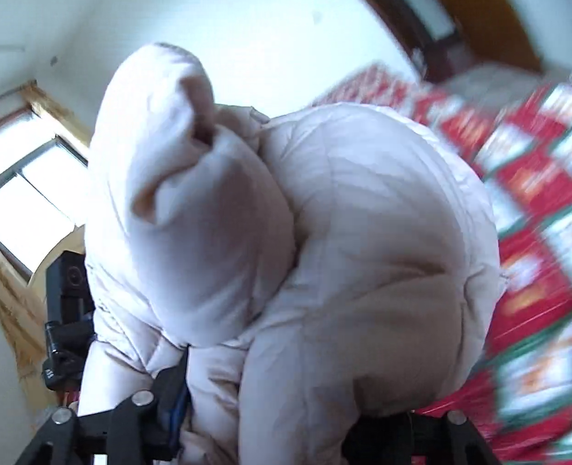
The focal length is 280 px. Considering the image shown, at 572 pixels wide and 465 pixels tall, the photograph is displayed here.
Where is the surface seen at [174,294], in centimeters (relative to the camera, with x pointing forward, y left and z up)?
(7.4, 3.2, -1.7)

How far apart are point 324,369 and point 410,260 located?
0.127 ft

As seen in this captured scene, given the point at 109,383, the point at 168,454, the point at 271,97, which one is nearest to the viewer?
the point at 168,454

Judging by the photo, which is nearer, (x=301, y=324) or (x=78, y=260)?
(x=301, y=324)

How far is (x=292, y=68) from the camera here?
2070 millimetres

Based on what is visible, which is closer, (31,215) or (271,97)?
(31,215)

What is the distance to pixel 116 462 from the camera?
4.1 centimetres

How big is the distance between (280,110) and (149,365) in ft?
8.07

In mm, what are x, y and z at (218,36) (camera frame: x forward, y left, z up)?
(1913, 503, 1687)

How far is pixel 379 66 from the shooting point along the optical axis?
1.08 m

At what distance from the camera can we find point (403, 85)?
72.5 centimetres

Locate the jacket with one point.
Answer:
(357,259)

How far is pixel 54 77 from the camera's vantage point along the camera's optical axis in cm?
191.2

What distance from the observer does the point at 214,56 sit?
6.630ft

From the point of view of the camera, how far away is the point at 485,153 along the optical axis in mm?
300

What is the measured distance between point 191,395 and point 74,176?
254.3 cm

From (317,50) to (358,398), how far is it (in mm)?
2469

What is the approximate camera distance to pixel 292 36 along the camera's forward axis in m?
1.91
